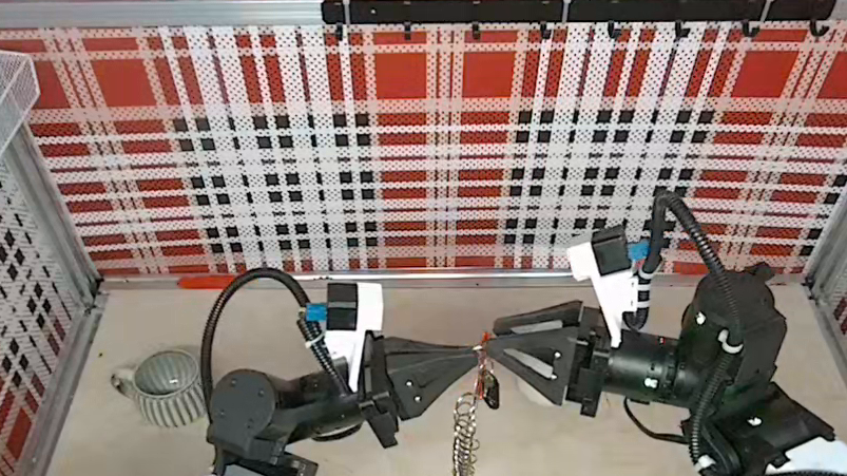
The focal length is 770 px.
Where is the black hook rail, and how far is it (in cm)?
(475, 15), 91.0 cm
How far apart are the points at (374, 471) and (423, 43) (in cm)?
55.4
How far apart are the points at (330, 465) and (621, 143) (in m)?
0.616
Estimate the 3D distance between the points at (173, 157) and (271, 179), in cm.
14.2
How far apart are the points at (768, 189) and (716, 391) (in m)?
0.720
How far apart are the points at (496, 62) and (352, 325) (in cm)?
54.1
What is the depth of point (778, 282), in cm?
127.1
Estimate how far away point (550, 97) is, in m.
1.057
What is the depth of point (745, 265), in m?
1.270
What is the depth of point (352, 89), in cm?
104.1
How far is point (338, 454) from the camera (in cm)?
104.5
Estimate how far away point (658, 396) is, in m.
0.649
